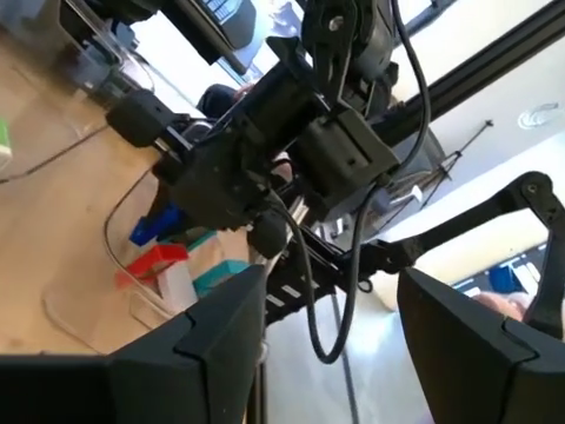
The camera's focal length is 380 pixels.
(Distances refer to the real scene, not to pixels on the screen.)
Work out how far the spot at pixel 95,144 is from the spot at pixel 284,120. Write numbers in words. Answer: Ten inches.
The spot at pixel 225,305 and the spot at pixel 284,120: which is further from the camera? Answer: The spot at pixel 284,120.
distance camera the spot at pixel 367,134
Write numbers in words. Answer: Eleven inches.
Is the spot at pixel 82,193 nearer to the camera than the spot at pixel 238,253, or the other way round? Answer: The spot at pixel 82,193.
